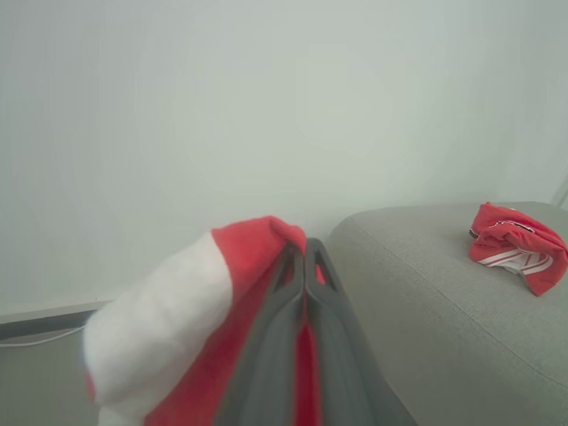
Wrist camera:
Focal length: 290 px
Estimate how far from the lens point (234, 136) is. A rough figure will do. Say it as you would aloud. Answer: Sixty-four centimetres.
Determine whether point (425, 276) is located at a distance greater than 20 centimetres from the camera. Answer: Yes.
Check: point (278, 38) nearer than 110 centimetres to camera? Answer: Yes.
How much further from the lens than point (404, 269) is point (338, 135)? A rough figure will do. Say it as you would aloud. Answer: Twenty-two centimetres.
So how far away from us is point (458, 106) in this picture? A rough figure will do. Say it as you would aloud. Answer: Eighty-four centimetres.
